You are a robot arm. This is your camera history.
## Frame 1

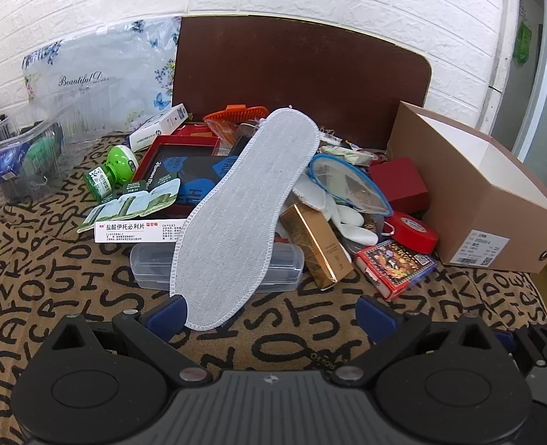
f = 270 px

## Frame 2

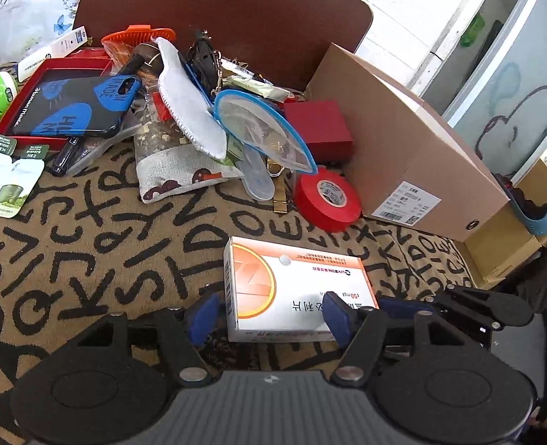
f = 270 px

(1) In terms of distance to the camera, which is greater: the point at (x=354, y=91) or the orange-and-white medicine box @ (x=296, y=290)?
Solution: The point at (x=354, y=91), by depth.
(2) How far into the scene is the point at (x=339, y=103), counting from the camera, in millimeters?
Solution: Depth: 332 mm.
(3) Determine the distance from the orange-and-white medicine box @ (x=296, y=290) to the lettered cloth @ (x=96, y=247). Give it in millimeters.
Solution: Roughly 131 mm in a straight line.
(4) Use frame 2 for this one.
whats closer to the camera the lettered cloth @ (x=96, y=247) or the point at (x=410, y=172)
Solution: The lettered cloth @ (x=96, y=247), it seems.
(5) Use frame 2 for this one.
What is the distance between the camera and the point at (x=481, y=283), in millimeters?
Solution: Looks like 805 mm.
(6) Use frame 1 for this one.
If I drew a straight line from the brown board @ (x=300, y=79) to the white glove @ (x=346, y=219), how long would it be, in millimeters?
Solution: Looks like 297 mm.
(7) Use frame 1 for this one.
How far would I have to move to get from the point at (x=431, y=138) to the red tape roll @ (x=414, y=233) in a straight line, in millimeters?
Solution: About 154 mm, straight-line.
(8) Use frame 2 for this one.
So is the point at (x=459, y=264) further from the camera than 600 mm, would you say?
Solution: no
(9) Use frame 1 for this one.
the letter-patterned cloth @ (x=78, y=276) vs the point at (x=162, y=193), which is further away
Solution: The point at (x=162, y=193) is further away.
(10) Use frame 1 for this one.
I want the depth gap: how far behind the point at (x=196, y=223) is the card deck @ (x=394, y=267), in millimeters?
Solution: Roughly 53 mm farther from the camera.
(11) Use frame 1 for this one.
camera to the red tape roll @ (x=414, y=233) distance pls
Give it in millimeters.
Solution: Roughly 265 mm from the viewpoint.
